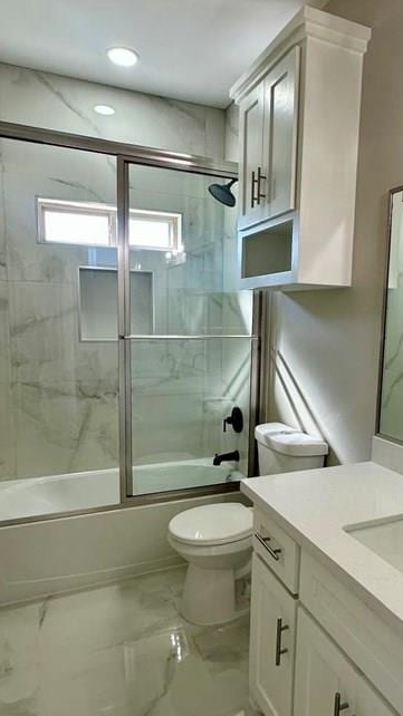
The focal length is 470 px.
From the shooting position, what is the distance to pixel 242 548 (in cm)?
199

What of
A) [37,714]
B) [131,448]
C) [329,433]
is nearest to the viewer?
[37,714]

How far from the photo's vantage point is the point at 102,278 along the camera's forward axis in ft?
10.3

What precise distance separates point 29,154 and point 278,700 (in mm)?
2902

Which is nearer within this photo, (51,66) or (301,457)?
(301,457)

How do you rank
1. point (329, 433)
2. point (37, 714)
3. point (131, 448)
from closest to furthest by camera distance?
point (37, 714) → point (329, 433) → point (131, 448)

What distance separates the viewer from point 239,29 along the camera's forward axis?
2.20 m

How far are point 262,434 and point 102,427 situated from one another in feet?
4.19

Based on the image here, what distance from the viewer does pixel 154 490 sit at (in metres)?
2.61

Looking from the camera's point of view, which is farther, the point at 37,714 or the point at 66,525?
the point at 66,525

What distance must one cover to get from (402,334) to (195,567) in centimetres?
135

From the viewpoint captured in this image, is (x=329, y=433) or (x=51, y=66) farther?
(x=51, y=66)

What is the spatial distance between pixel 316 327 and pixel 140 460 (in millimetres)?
1263

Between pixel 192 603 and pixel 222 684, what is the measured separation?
0.40 meters

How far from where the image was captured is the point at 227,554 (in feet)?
6.46

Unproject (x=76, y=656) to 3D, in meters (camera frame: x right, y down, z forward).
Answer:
(-0.50, 1.22, 1.92)

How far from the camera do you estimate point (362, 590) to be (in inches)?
35.8

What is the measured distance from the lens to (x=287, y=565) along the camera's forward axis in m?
1.27

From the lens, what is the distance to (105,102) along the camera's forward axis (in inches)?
112

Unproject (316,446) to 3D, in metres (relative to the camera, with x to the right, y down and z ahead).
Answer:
(0.51, 0.40, 2.02)

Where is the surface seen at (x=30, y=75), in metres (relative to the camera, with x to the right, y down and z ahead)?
(-0.91, -1.52, 2.72)

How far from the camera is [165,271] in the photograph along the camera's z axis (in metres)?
2.90

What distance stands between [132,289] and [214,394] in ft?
2.91
